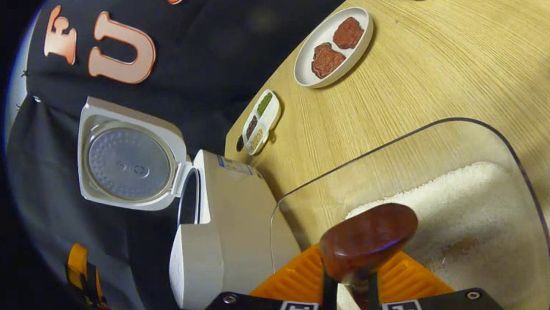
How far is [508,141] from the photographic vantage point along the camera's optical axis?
0.13 m

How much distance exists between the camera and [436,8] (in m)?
0.23

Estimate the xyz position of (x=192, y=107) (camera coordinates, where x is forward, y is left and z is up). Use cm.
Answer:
(83.1, 31.9, 18.8)

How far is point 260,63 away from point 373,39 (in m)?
0.44

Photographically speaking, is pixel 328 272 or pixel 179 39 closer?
pixel 328 272

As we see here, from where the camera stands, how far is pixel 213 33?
0.60 m

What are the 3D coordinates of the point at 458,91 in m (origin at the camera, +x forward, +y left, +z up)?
(0.187, -0.195, 0.078)

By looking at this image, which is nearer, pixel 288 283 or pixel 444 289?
pixel 444 289

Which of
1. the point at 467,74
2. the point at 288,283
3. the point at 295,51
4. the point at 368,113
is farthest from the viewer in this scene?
the point at 295,51

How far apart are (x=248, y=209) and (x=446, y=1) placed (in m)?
0.46

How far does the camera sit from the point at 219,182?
1.111ft

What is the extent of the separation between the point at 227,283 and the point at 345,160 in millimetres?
243

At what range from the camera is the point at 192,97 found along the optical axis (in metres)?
0.80

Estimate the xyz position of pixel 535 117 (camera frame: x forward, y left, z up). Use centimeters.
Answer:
(10.6, -22.4, 3.3)

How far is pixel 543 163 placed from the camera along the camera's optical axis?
0.316 ft

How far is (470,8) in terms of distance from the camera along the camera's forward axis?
0.17 metres

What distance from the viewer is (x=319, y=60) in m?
0.44

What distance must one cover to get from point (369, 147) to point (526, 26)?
280mm

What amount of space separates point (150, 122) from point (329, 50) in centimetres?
37.6

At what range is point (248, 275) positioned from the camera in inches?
9.05

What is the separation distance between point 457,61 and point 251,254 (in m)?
0.36

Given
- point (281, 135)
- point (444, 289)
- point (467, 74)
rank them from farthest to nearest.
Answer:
point (281, 135)
point (467, 74)
point (444, 289)

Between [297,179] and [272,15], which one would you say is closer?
[297,179]
